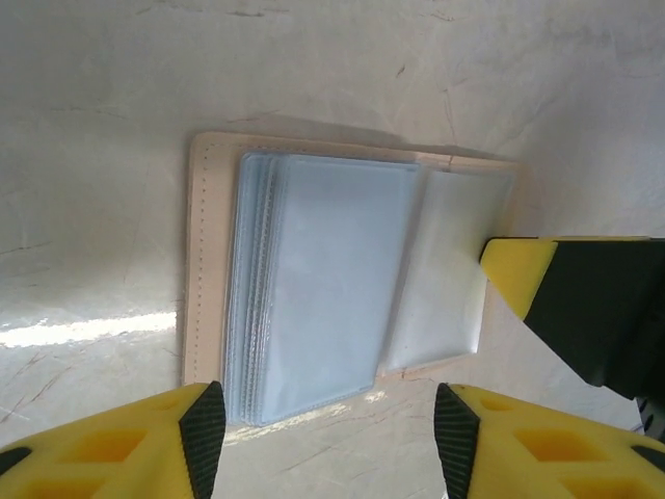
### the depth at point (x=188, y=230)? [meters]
0.120

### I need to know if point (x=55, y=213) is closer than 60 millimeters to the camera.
no

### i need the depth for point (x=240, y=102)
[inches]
4.5

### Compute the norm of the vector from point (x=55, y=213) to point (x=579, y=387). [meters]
0.408

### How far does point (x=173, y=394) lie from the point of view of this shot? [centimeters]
8.2

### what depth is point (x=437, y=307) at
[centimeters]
19.6

